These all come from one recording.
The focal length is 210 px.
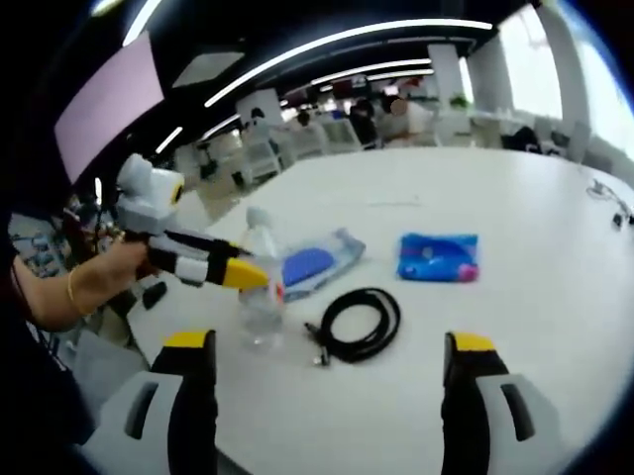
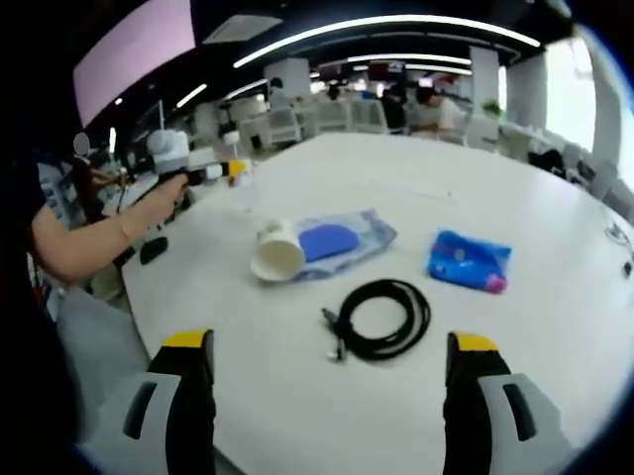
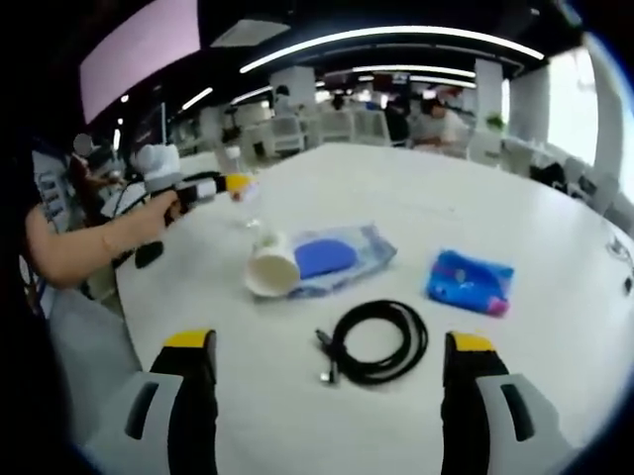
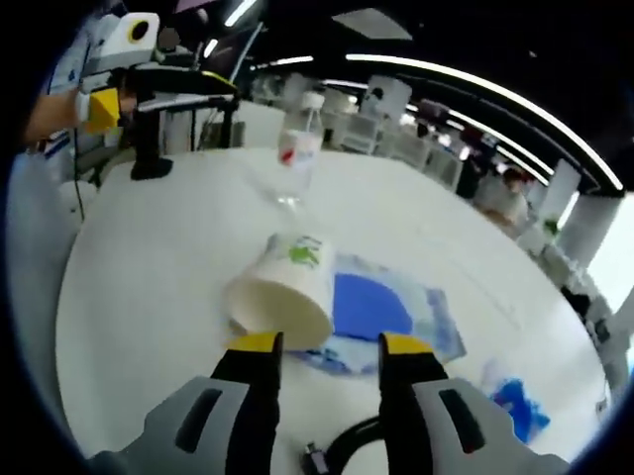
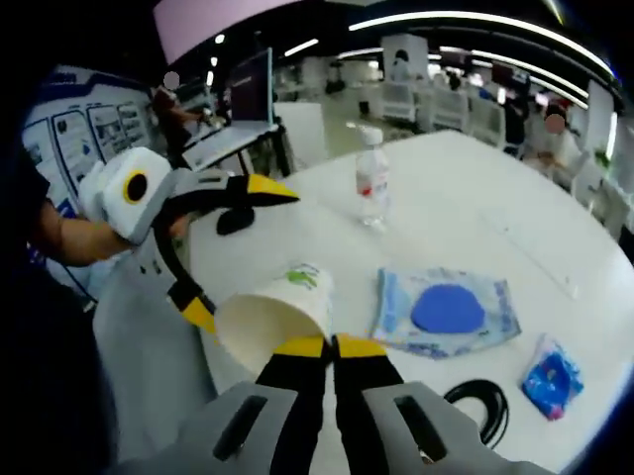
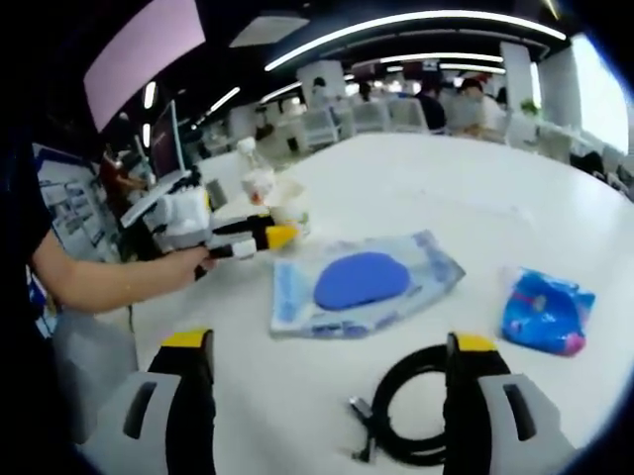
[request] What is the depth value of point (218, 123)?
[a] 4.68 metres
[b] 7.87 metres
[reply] [a]
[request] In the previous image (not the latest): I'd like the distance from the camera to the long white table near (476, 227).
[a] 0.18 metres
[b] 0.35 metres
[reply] [b]
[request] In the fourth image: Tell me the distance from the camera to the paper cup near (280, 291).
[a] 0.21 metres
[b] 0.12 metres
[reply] [b]
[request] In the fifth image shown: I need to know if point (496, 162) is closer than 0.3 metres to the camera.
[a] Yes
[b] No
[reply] [b]
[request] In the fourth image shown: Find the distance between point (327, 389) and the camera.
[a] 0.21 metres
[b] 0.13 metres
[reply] [b]
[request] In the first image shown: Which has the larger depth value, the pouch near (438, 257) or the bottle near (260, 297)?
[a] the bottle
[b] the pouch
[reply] [b]
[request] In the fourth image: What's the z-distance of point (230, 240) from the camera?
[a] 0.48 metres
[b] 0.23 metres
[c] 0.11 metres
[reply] [b]
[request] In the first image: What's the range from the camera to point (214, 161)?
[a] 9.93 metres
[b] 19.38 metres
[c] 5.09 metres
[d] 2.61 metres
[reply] [c]
